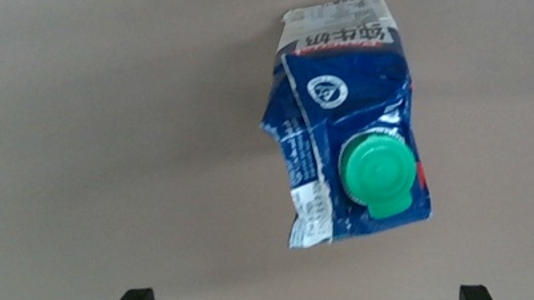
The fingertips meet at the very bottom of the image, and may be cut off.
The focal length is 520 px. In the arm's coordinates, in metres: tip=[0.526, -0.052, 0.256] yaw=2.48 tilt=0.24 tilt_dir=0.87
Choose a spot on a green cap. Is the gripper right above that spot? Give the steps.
Green cap: at (375, 165)
Where the gripper would land: (315, 201)
Offset right in the picture ≈ 0.025 m
Offset up in the picture ≈ 0.015 m
Picture right, in the arm's axes = (cos(yaw), sin(yaw)) = (cos(2.48), sin(2.48)) = (-0.789, 0.614)
Picture up, in the arm's axes = (-sin(yaw), cos(yaw)) = (-0.614, -0.789)
Move = offset right · picture right + offset up · picture up = 0.025 · (-0.789, 0.614) + 0.015 · (-0.614, -0.789) = (-0.029, 0.004) m
Goal = tip + move = (0.526, -0.052) + (-0.029, 0.004) = (0.497, -0.048) m
Length of the move = √((-0.029)² + 0.004²) = 0.029 m
Lined up (within 0.02 m)? 0.029 ≥ 0.02, so no
